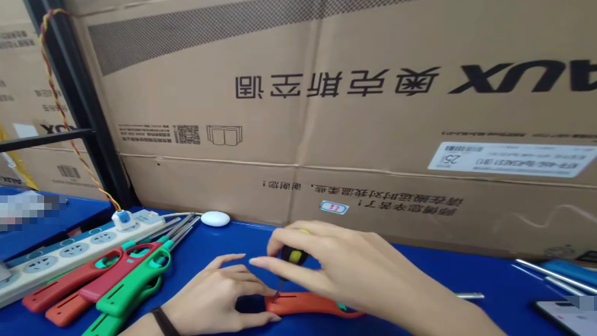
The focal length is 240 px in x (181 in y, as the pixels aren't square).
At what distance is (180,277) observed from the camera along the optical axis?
31.1cm

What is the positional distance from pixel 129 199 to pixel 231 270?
1.269 ft

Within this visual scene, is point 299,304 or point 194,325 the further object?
point 299,304

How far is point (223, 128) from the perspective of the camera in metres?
0.39

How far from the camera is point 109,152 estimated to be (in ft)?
1.39

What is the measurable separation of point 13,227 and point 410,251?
77.6cm

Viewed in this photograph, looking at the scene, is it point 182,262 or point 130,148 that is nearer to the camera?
point 182,262

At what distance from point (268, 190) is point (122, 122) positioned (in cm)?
31.2

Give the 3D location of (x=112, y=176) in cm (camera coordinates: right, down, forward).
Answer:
(-38.4, 1.5, 43.7)

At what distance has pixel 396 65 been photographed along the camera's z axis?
340 millimetres

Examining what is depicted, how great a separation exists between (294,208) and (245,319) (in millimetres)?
259

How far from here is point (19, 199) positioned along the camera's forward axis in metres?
0.45

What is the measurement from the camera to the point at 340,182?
41.7 centimetres

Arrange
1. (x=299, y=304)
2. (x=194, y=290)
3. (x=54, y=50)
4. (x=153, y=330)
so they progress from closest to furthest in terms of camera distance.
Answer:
(x=153, y=330) < (x=194, y=290) < (x=299, y=304) < (x=54, y=50)

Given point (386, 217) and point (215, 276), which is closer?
point (215, 276)

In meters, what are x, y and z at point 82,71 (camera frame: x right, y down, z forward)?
(-0.347, -0.212, 0.361)

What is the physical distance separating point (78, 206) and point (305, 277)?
0.59 meters

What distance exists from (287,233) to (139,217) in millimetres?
355

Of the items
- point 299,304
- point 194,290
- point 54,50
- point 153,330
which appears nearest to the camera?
point 153,330

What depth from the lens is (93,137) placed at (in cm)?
39.3

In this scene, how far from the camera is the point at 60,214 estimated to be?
1.378ft

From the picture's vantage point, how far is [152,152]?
1.392 ft

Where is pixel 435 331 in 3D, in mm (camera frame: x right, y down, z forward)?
(80, 129, 152)
